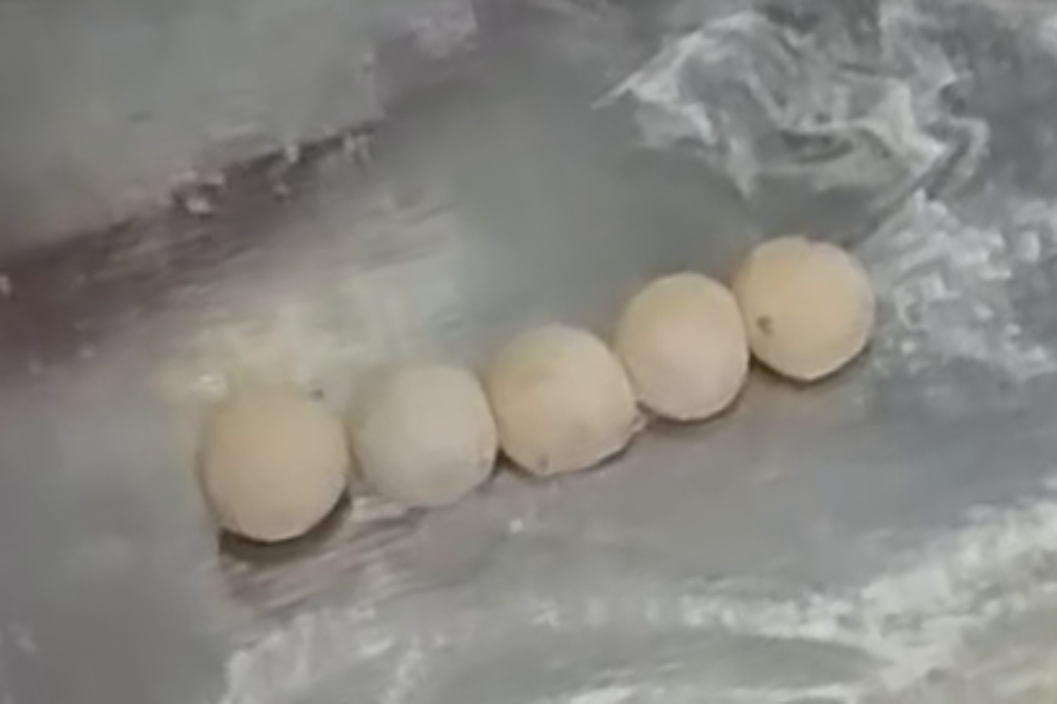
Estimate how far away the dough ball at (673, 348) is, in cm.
57.6
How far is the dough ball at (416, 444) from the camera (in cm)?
55.6
